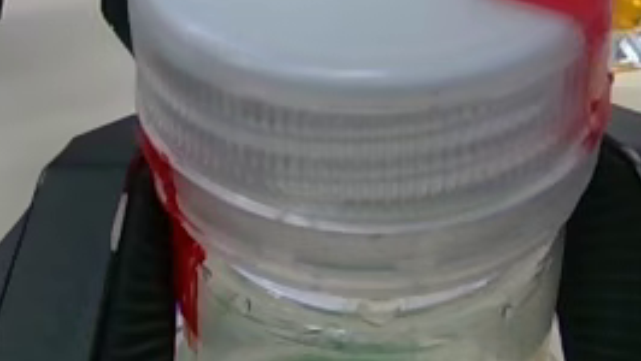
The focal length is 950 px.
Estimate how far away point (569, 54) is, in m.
0.066
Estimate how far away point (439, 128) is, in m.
0.062
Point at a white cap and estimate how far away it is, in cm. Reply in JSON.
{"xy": [331, 78], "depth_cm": 6.2}
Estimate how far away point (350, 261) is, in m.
0.069
